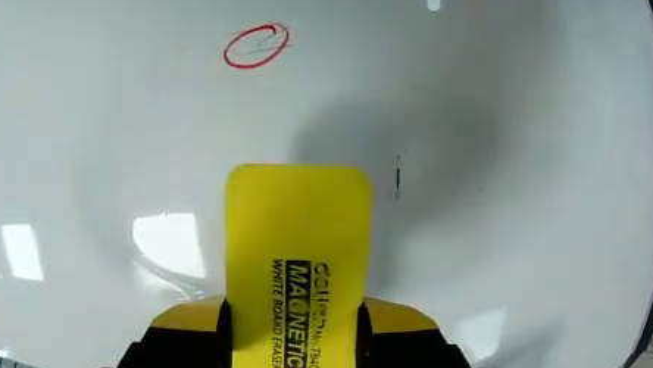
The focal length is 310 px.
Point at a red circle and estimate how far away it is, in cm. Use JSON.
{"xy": [255, 46], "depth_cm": 16.2}
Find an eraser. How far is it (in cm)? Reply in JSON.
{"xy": [299, 293], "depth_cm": 9.0}
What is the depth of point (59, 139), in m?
0.168
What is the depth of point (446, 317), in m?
0.171
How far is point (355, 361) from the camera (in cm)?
8.7
